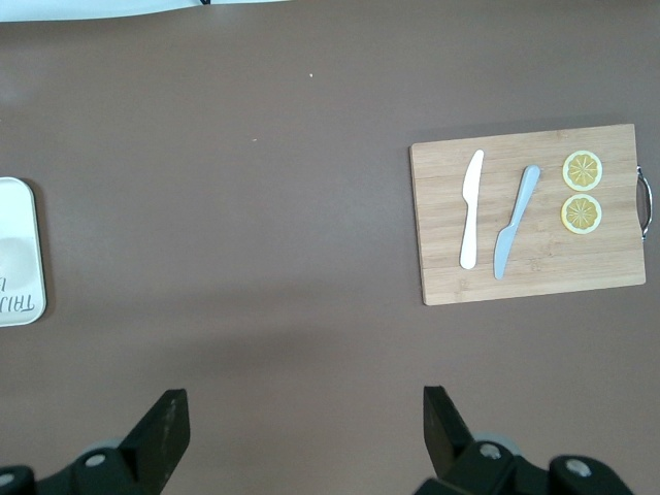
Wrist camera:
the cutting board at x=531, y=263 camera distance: 58.0 centimetres
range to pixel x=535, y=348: 59.5 centimetres
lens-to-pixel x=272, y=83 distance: 58.7 centimetres
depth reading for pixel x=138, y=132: 58.9 centimetres
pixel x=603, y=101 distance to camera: 58.5 centimetres
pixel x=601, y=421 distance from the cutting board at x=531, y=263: 26.6 centimetres
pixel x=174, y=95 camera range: 58.8 centimetres
